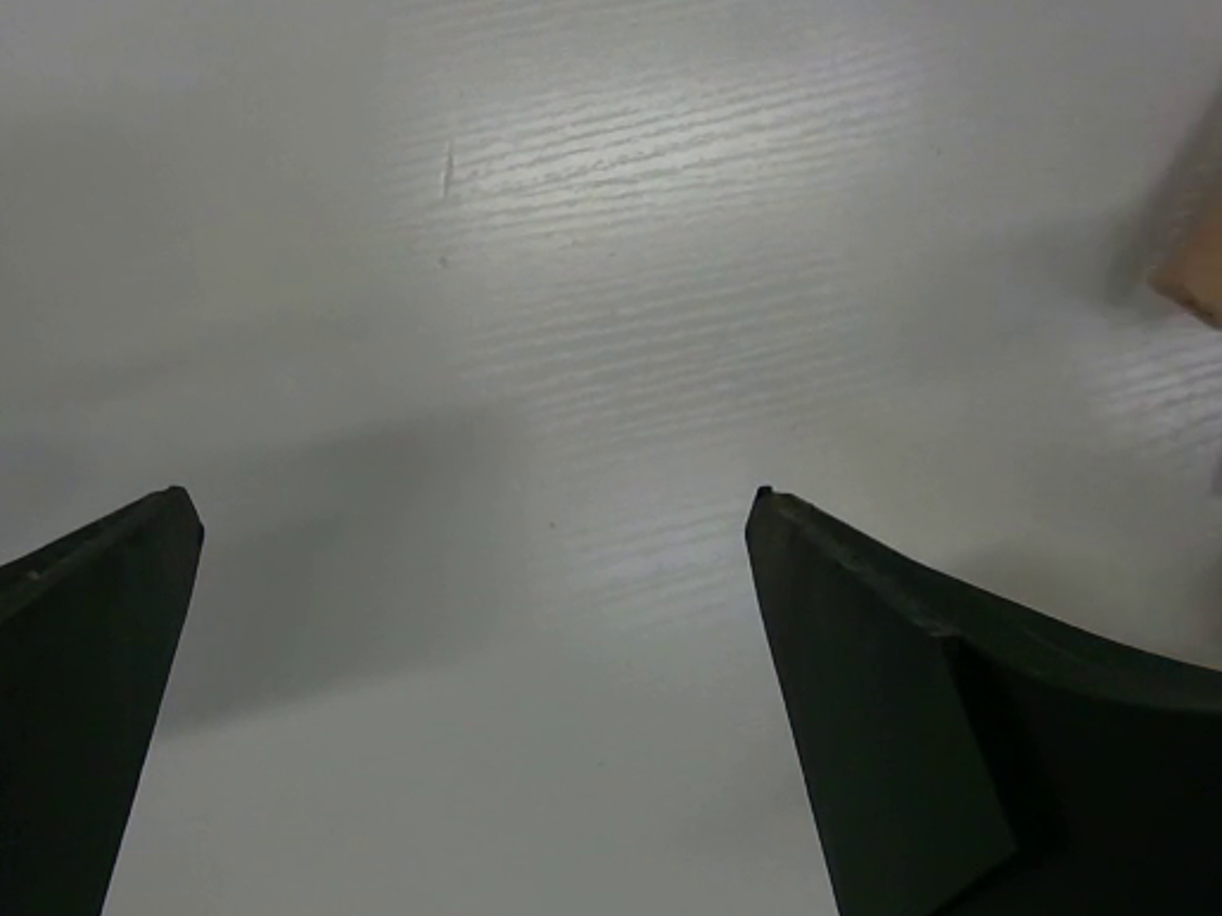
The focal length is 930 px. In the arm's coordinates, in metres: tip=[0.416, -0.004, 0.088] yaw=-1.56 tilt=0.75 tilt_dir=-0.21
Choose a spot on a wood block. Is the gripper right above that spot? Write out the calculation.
Wood block: pixel (1208, 274)
Spot straight below the gripper: (416, 431)
Gap right in the picture ≈ 0.223 m
Gap up in the picture ≈ 0.035 m
Picture right, in the arm's axes = (cos(yaw), sin(yaw)) = (cos(-1.56), sin(-1.56)) = (0.011, -1.000)
Picture up, in the arm's axes = (-sin(yaw), cos(yaw)) = (1.000, 0.011)
Move = gap right × picture right + gap up × picture up = 0.223 × (0.011, -1.000) + 0.035 × (1.000, 0.011) = (0.037, -0.223) m
Goal = tip + move = (0.416, -0.004) + (0.037, -0.223) = (0.453, -0.227) m
Distance to move = √(0.037² + (-0.223)²) = 0.226 m
Lined up (within 0.02 m)? 0.226 ≥ 0.02, so no
